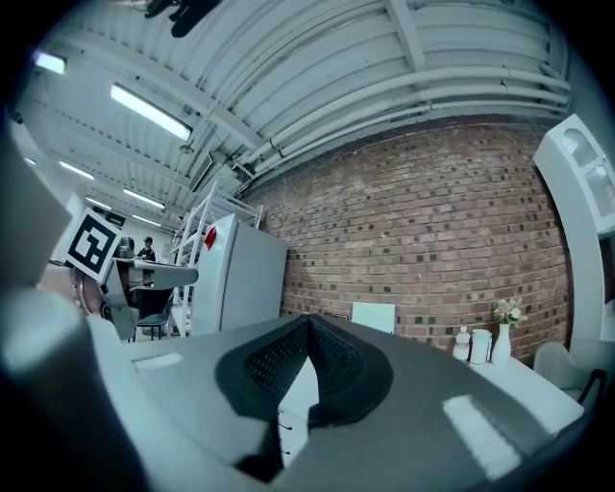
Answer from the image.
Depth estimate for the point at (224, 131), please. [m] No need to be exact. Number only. 1.5
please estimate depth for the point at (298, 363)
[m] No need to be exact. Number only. 0.1
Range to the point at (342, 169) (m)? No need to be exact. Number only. 1.2
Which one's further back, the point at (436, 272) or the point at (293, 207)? point at (293, 207)
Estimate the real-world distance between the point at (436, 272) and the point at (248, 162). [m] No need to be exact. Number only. 2.1
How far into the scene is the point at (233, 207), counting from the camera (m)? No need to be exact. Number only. 1.4
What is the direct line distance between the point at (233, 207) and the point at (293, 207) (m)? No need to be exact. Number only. 0.6
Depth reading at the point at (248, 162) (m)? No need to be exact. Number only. 1.6
